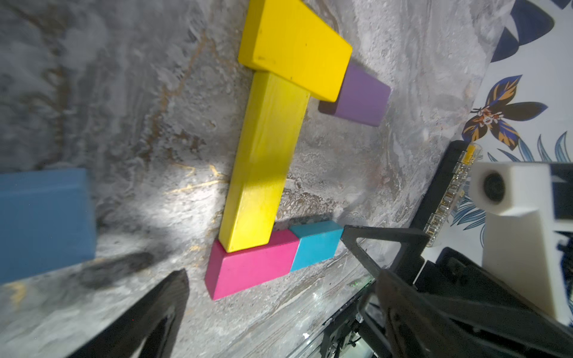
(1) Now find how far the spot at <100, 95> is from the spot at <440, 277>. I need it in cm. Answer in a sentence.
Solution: A string stretched from the spot at <440, 277> to the spot at <100, 95> would measure 24.8 cm.
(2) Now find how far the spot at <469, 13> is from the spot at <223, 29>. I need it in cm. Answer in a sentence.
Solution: A string stretched from the spot at <223, 29> to the spot at <469, 13> would measure 31.5 cm.
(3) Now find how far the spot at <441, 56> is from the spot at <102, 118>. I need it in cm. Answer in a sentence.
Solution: A string stretched from the spot at <102, 118> to the spot at <441, 56> would measure 31.0 cm.
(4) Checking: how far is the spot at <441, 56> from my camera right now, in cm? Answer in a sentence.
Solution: The camera is separated from the spot at <441, 56> by 22.8 cm.
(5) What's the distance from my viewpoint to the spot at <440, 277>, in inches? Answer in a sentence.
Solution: The spot at <440, 277> has a depth from the camera of 6.7 in.
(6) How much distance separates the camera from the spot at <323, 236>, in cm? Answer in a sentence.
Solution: The spot at <323, 236> is at a depth of 16.5 cm.
